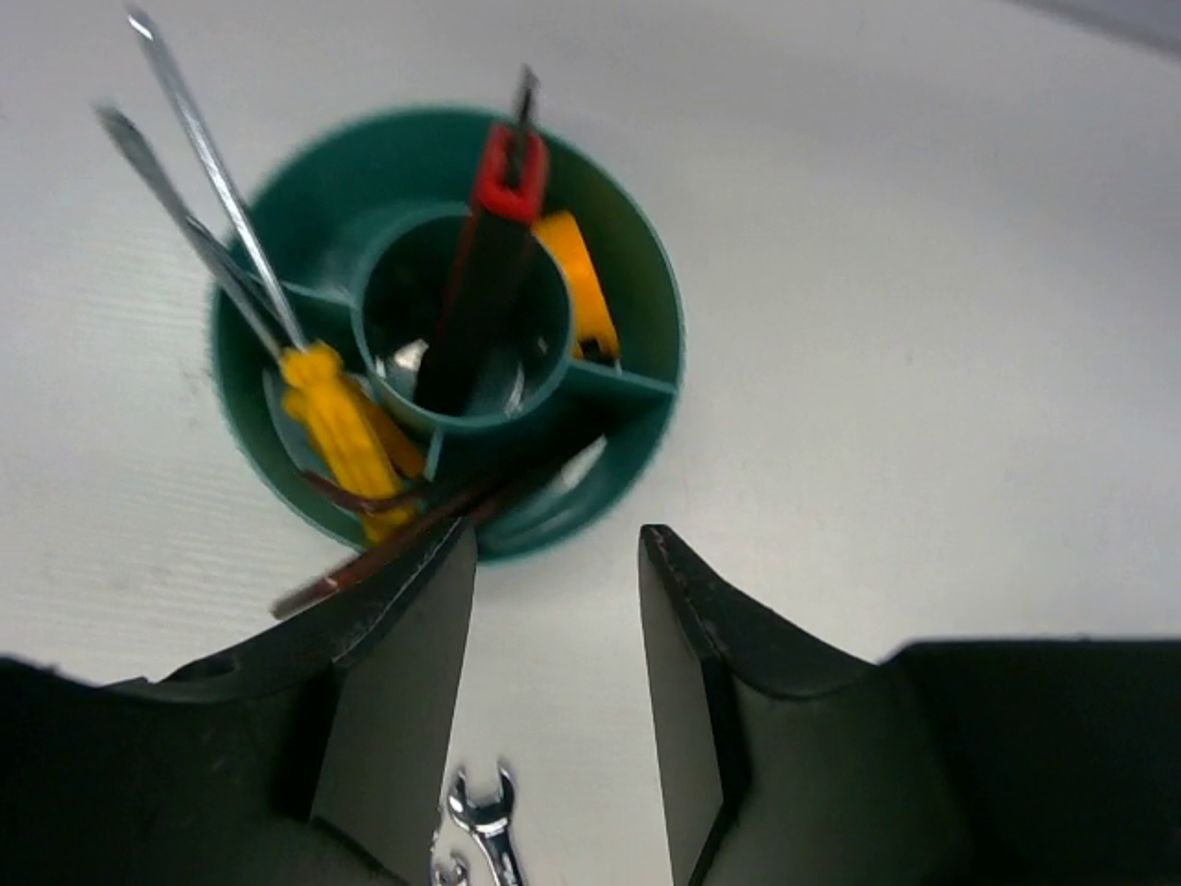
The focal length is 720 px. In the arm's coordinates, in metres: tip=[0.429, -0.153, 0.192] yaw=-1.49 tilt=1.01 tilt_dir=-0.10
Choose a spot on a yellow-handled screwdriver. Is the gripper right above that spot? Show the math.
Yellow-handled screwdriver: at (355, 434)
Where the gripper would land: (487, 532)
Error right in the image ~ -0.044 m
Error up in the image ~ 0.031 m
Image right, in the arm's axes = (cos(yaw), sin(yaw)) = (cos(-1.49), sin(-1.49)) = (0.081, -0.997)
Image up, in the arm's axes = (-sin(yaw), cos(yaw)) = (0.997, 0.081)
Move = error right * image right + error up * image up = -0.044 * (0.081, -0.997) + 0.031 * (0.997, 0.081) = (0.027, 0.046) m
New position = tip + move = (0.429, -0.153) + (0.027, 0.046) = (0.456, -0.107) m
Distance to move = sqrt(0.027**2 + 0.046**2) = 0.053 m
Lined up (within 0.02 m)? 0.053 >= 0.02, so no
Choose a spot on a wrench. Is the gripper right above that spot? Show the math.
Wrench: at (486, 820)
Where the gripper would land: (487, 532)
Error right in the image ~ 0.012 m
Error up in the image ~ -0.124 m
Image right, in the arm's axes = (cos(yaw), sin(yaw)) = (cos(-1.49), sin(-1.49)) = (0.081, -0.997)
Image up, in the arm's axes = (-sin(yaw), cos(yaw)) = (0.997, 0.081)
Move = error right * image right + error up * image up = 0.012 * (0.081, -0.997) + (-0.124) * (0.997, 0.081) = (-0.123, -0.022) m
New position = tip + move = (0.429, -0.153) + (-0.123, -0.022) = (0.306, -0.175) m
Distance to move = sqrt((-0.123)**2 + (-0.022)**2) = 0.125 m
Lined up (within 0.02 m)? 0.125 >= 0.02, so no
